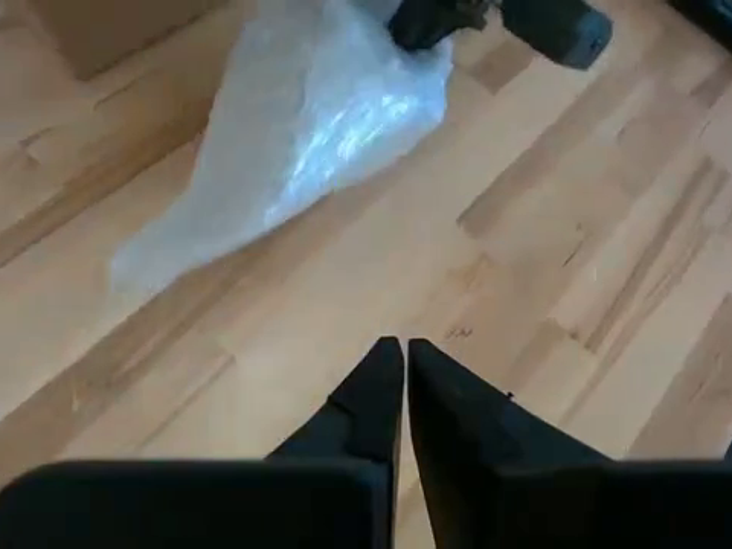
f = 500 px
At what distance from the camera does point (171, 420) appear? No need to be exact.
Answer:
27 centimeters
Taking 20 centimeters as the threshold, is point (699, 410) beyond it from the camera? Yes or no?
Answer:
Yes
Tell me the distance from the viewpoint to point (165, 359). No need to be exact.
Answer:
28 centimeters
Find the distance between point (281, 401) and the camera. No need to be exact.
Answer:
28 centimeters
